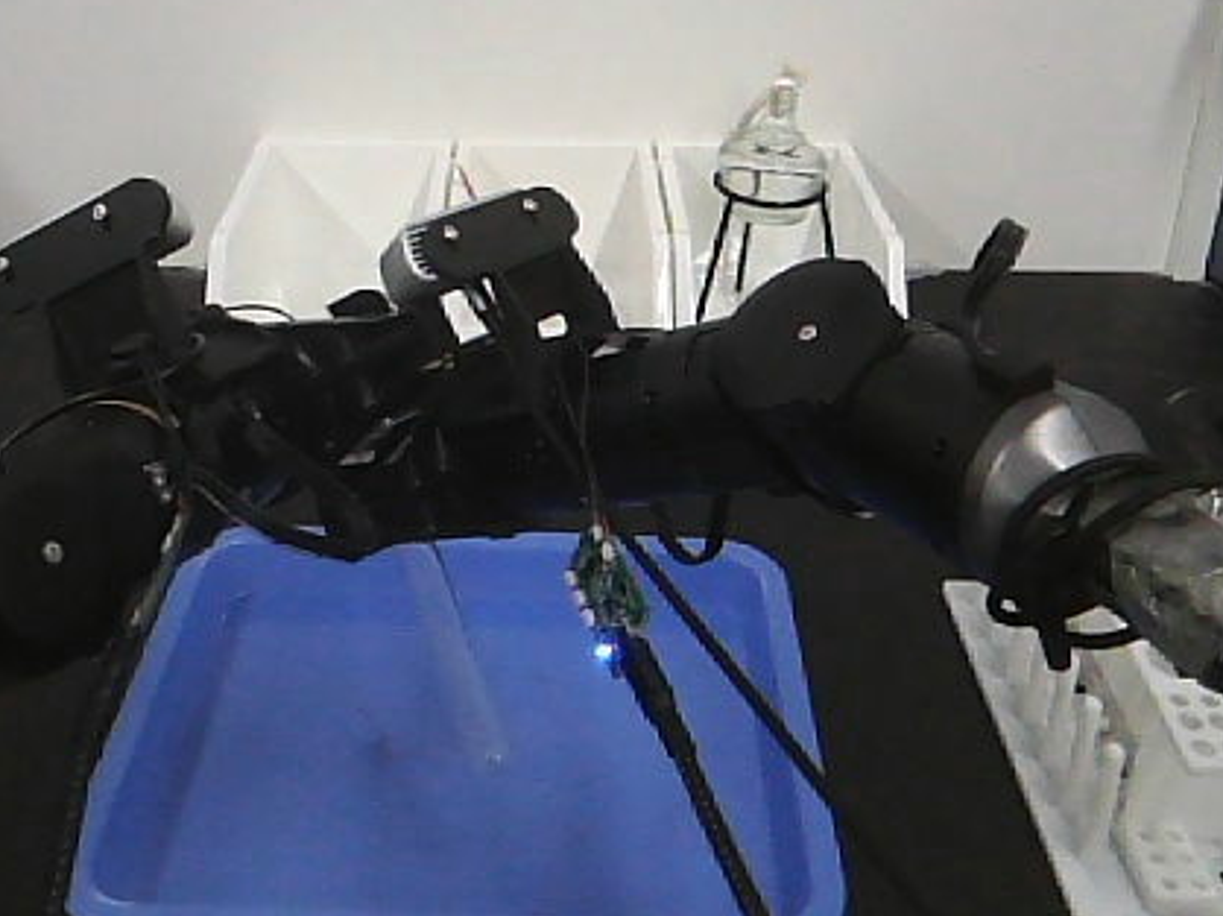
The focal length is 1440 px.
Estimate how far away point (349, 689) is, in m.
0.744
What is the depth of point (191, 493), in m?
0.417
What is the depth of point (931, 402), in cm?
38.2
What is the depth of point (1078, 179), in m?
1.155
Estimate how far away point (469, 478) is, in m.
0.517
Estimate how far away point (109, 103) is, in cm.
112.6
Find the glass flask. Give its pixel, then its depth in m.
(773, 171), 1.027 m
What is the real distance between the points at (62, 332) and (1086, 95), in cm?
89.1
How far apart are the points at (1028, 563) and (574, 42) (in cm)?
79.8
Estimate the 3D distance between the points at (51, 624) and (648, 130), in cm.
82.5
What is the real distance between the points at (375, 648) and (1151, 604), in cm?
52.3
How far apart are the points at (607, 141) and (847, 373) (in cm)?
74.2
